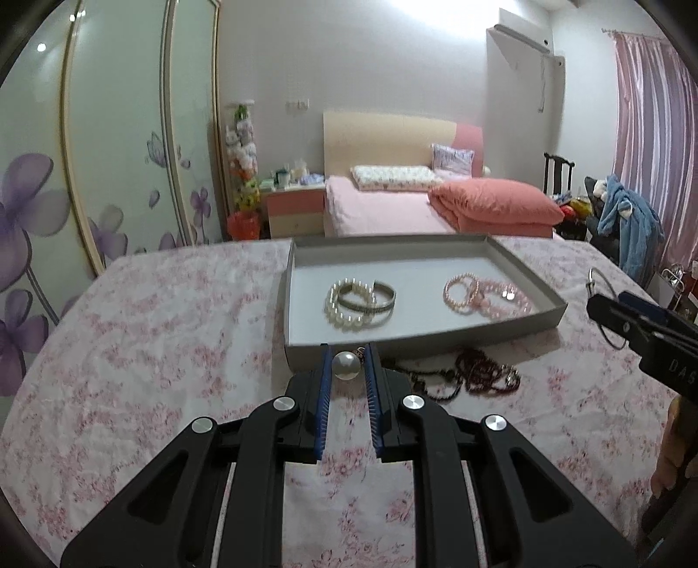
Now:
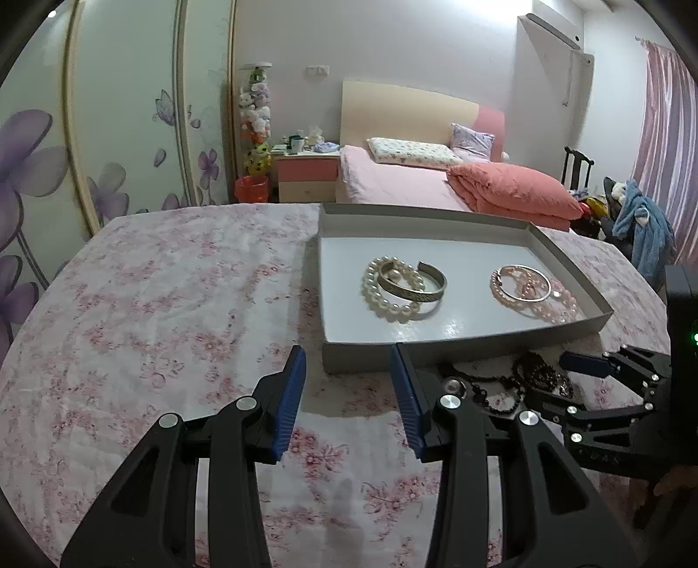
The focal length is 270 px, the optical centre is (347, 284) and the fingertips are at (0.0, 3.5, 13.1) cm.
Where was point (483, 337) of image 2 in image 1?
[423, 335]
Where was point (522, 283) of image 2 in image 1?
[471, 289]
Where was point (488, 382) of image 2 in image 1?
[429, 376]
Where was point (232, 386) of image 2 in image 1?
[221, 383]
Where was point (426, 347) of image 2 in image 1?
[370, 347]
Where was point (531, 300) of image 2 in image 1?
[479, 303]
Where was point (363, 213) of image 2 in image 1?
[331, 244]
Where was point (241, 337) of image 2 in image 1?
[228, 349]
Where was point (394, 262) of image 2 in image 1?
[353, 284]
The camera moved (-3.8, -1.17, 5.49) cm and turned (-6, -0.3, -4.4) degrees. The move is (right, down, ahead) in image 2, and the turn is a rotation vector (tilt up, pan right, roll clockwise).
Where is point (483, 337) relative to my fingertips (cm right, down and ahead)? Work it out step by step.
Same point in image 1: (423, 335)
Lens distortion: too large to triangulate
Depth by eye ≈ 16.5 cm
Right of the camera ≈ 9.2 cm
Down from the camera ≈ 3.6 cm
Offset = (right, down, depth) − fingertips = (9.2, 3.6, 16.5) − (0.0, 3.5, 13.1) = (9.2, 0.1, 3.4) cm
Between the fingers? no
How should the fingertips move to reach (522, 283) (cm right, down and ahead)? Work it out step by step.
Same point in image 1: (471, 289)
Lens distortion: too large to triangulate
Depth by eye ≈ 25.3 cm
Right of the camera ≈ 19.4 cm
Down from the camera ≈ 0.0 cm
Offset = (right, down, depth) − fingertips = (19.4, 0.0, 25.3) − (0.0, 3.5, 13.1) = (19.4, -3.5, 12.2) cm
Between the fingers? no
